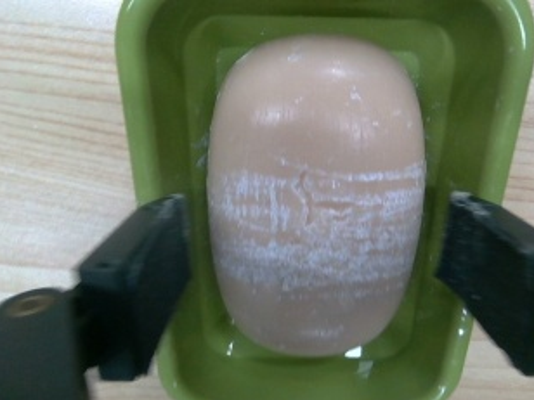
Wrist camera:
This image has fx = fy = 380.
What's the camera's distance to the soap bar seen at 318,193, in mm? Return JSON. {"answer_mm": 79}
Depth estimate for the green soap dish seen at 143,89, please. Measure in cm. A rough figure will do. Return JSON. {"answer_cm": 9}
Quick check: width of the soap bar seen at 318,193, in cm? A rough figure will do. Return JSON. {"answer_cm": 5}
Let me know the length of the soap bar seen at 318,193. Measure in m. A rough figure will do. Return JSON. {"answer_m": 0.07}
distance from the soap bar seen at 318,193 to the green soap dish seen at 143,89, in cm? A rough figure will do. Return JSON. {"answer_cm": 5}
